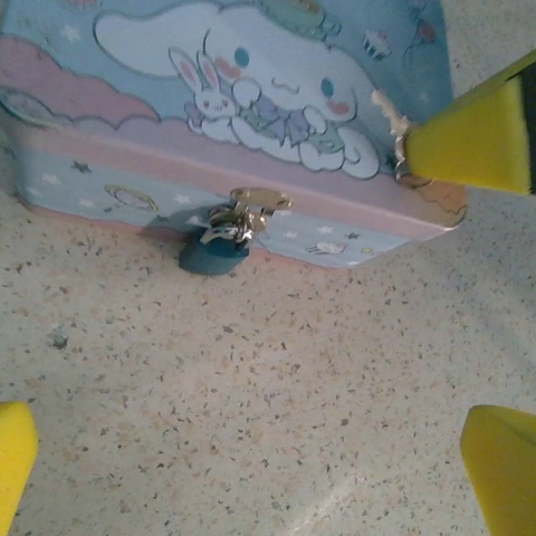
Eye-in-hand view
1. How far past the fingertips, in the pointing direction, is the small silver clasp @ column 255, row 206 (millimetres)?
about 82 mm
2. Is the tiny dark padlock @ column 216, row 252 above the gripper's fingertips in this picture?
yep
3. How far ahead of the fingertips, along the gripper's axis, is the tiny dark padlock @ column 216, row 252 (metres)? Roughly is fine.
about 0.10 m
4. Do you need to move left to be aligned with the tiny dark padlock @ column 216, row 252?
yep
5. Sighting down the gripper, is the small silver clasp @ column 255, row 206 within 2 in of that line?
yep
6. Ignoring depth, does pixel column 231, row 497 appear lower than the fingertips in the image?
yep
